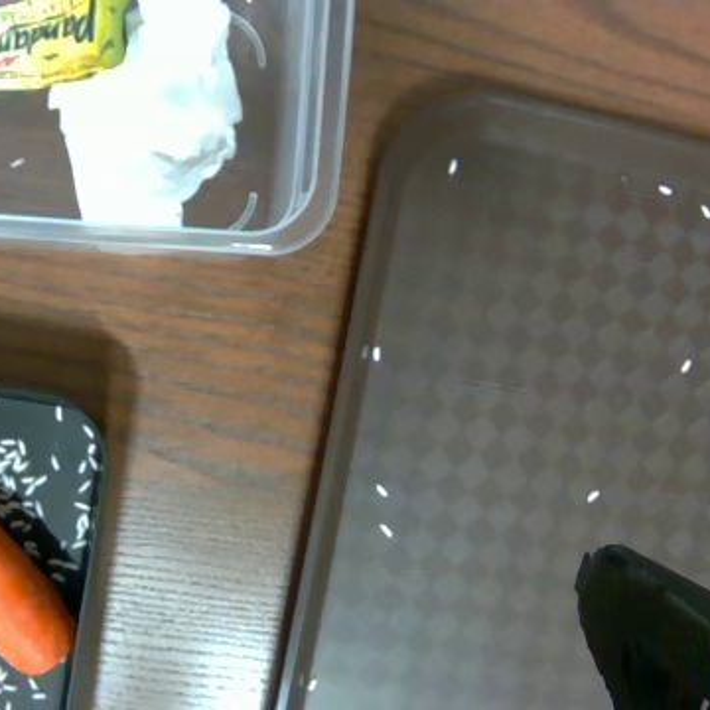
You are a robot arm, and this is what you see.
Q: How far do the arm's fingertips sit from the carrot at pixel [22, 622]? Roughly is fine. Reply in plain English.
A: Right now, the carrot is 19 centimeters from the gripper tips.
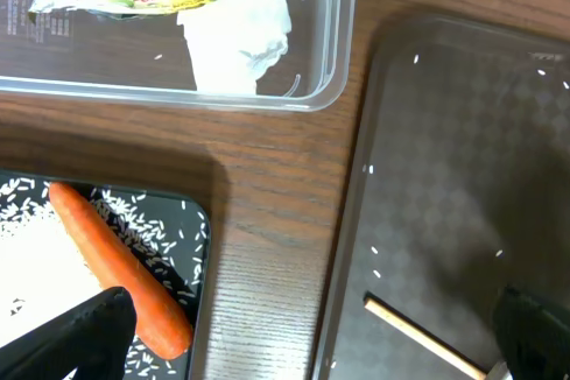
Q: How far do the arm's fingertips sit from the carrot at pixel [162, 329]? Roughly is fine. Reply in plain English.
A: Right now, the carrot is 19 centimeters from the gripper tips.
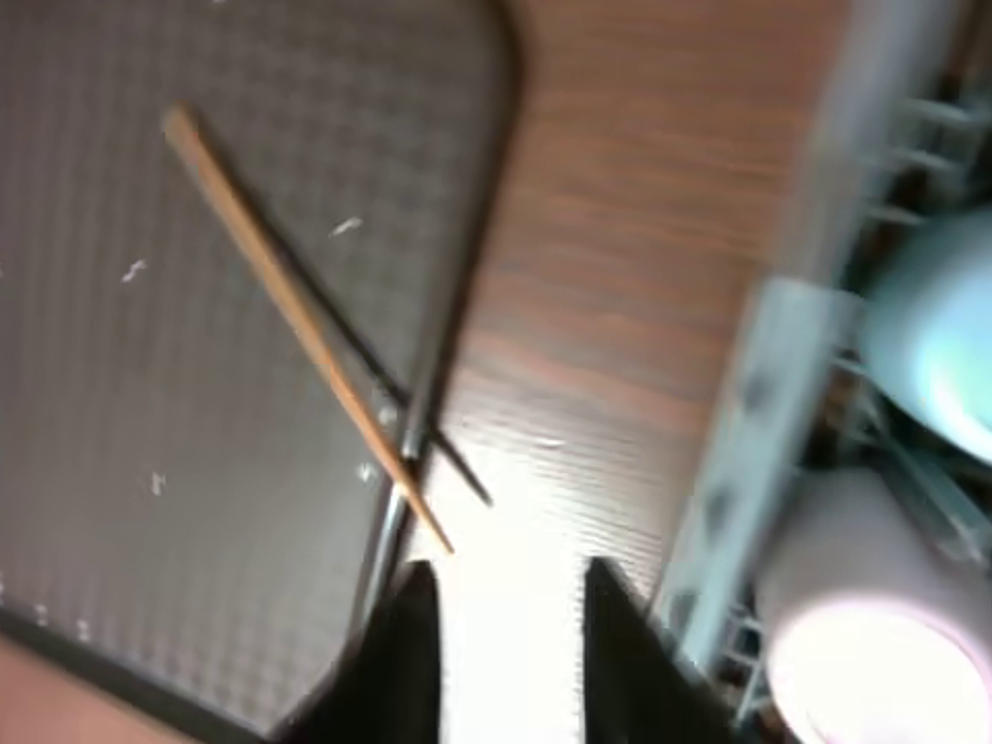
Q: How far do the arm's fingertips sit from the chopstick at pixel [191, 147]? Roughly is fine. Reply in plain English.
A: Right now, the chopstick is 30 centimeters from the gripper tips.
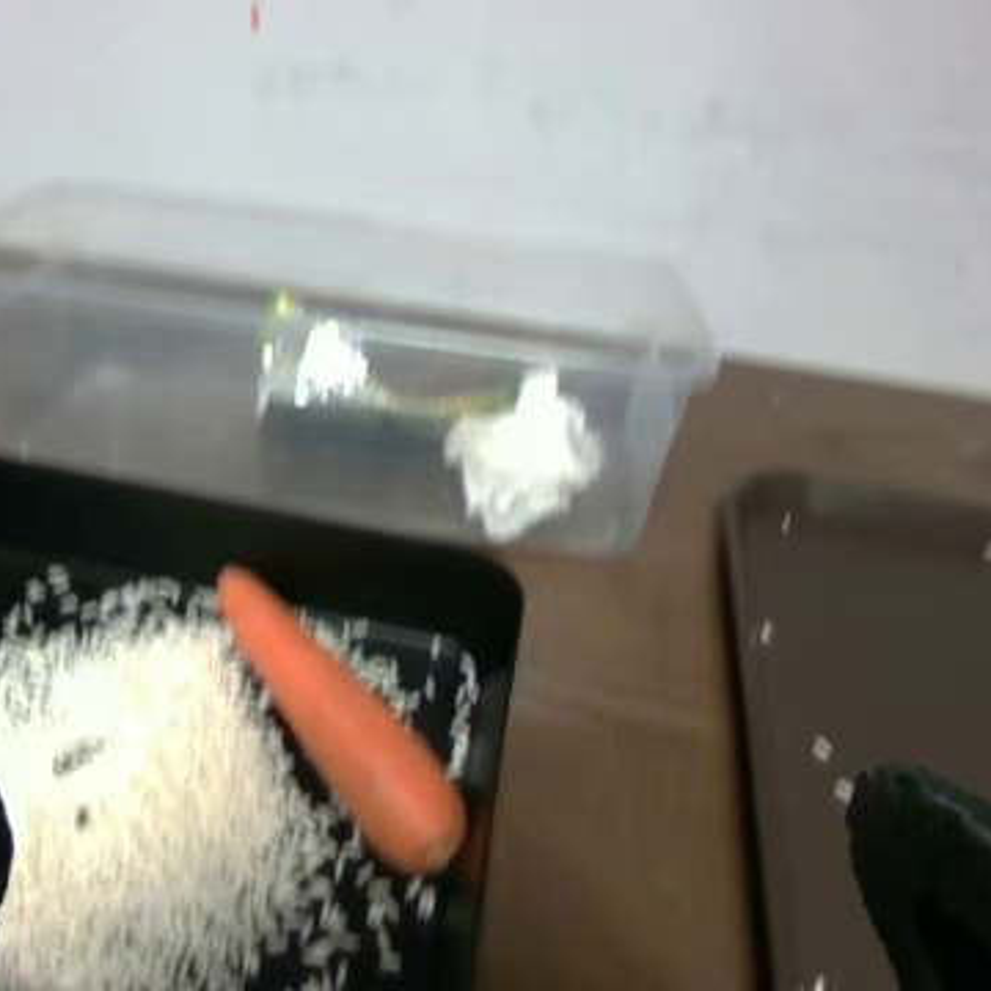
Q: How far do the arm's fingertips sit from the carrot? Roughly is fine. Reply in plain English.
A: Right now, the carrot is 17 centimeters from the gripper tips.
